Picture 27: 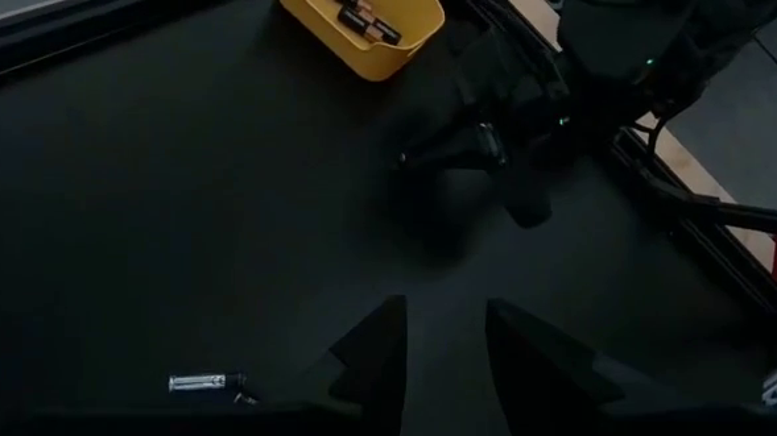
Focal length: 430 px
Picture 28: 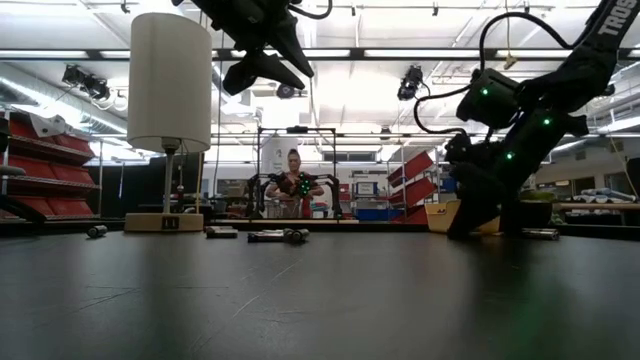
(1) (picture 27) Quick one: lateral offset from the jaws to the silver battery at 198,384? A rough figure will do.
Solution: Estimate: 5 inches to the left.
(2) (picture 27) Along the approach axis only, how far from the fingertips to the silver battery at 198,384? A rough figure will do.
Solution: 5 inches or so.
